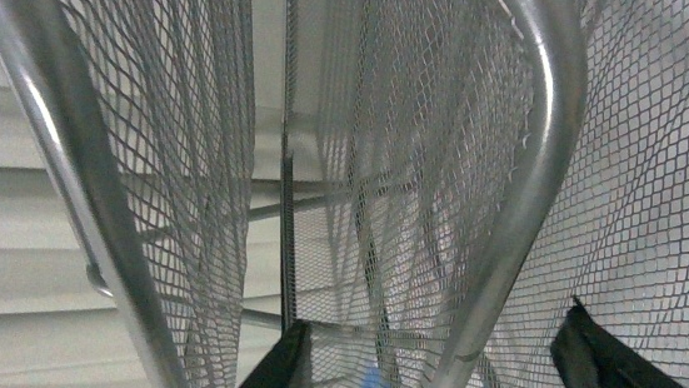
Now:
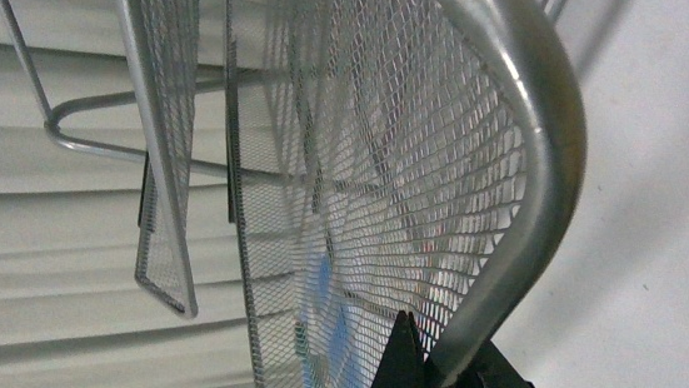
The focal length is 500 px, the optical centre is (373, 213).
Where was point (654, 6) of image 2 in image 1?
out of view
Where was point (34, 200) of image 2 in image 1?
[71, 316]
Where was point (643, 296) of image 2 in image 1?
out of view
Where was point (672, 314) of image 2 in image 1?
out of view
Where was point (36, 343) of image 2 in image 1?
out of view
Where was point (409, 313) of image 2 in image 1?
on the gripper
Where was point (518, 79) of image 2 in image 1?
moved
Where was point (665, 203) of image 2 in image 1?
out of view
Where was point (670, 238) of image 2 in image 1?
out of view
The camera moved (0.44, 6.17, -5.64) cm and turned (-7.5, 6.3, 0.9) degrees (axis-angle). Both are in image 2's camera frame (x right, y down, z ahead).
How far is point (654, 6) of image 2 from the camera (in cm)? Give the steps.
Match in image 1: out of view, so can't triangulate
Estimated depth ~ 15.3 cm
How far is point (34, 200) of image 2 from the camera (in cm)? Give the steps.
Match in image 1: (71, 316)
Lens distortion: small
With the camera's turn undone = (71, 316) rotated by (7.5, -6.3, -0.9) degrees = (-1, 260)
Parallax in y = 260 - 200 = 60 px
Pixels from centre = 260 - 213 = 47 px
Depth = (focal length * move down - pixels from centre * move ahead) / parallax = (500 * 6.17 - 47 * (-5.64)) / 60 = (3085 - (-265.08)) / 60 = 3350.08 / 60 = 55.8 cm
